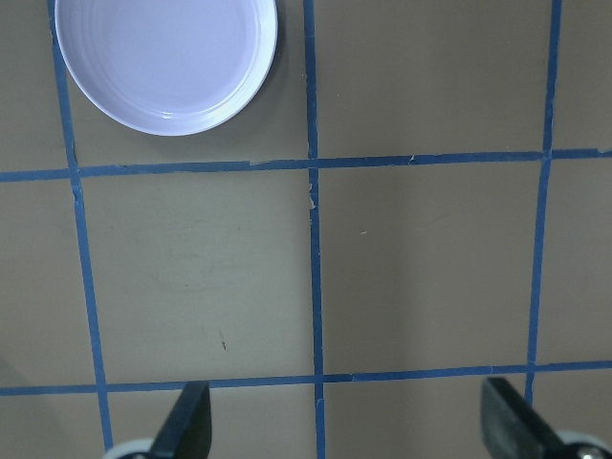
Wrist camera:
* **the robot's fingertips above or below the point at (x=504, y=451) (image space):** above
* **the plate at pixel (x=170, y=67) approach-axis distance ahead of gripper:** 29.0 cm
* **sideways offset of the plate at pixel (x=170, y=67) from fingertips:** left 14.8 cm
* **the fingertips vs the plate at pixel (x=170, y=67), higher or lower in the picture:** lower
